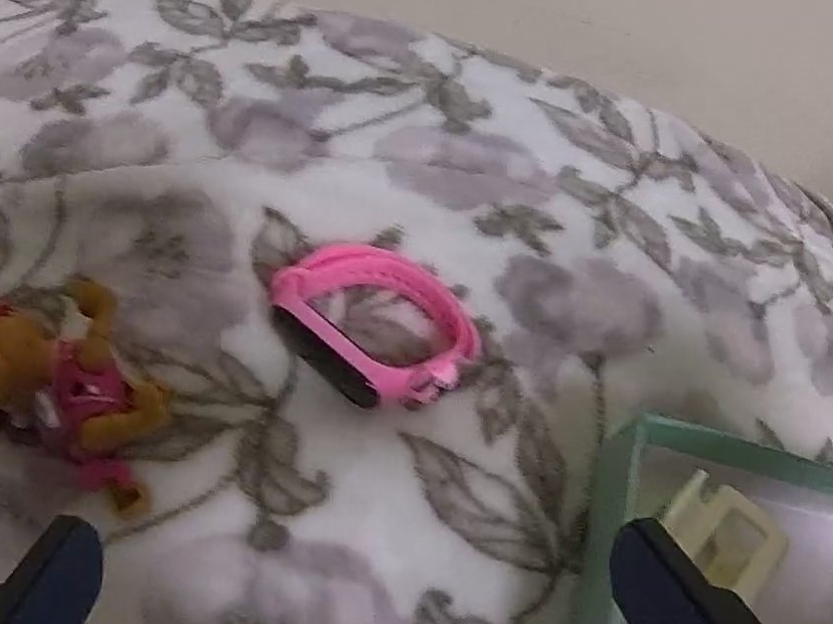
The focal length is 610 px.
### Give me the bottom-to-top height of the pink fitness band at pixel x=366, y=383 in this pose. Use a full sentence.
The pink fitness band at pixel x=366, y=383 stands 0.017 m high.

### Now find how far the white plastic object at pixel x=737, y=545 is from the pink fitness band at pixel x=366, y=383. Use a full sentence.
The pink fitness band at pixel x=366, y=383 and the white plastic object at pixel x=737, y=545 sit about 0.128 m from each other.

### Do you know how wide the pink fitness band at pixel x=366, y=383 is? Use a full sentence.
The width across the pink fitness band at pixel x=366, y=383 works out to 0.063 m.

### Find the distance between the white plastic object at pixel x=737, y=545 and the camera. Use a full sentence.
Looking through the camera, the white plastic object at pixel x=737, y=545 is about 0.155 m away.

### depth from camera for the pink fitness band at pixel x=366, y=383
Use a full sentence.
The distance between the camera and the pink fitness band at pixel x=366, y=383 comes out to 0.184 m.

